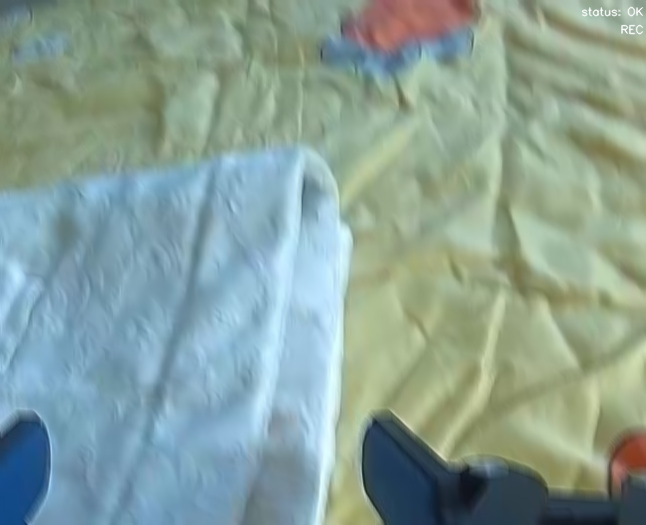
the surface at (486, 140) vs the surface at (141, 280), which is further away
the surface at (486, 140)
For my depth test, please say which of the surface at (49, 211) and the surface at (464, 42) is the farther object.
the surface at (464, 42)
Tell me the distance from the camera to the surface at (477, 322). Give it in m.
0.241 metres
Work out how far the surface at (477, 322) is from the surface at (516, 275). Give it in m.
0.025 metres
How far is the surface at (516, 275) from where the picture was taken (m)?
0.253 metres
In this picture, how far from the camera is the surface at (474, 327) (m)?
0.239 metres
